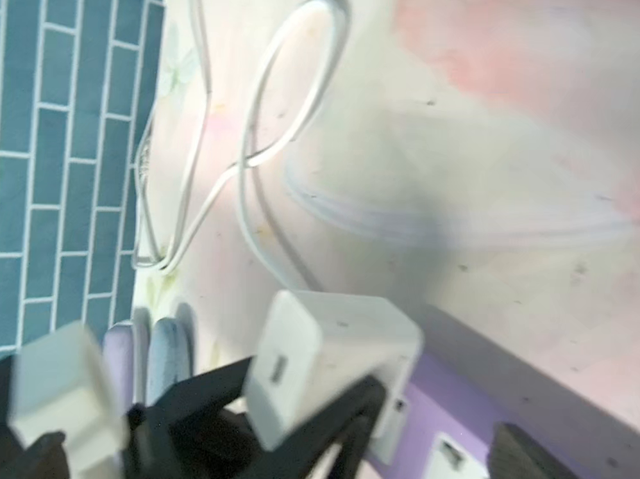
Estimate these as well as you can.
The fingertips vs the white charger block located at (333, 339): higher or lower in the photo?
lower
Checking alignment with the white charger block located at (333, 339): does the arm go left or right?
right
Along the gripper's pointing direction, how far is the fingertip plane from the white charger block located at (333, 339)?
4.8 cm
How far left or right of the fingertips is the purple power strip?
right: 7.4 cm
